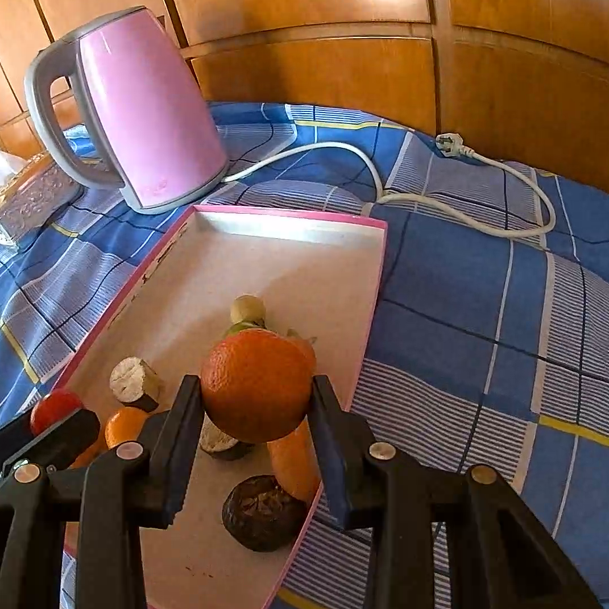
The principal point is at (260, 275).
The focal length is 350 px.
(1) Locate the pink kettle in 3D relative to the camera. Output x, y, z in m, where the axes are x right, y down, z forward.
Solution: [-0.115, -0.188, 0.318]
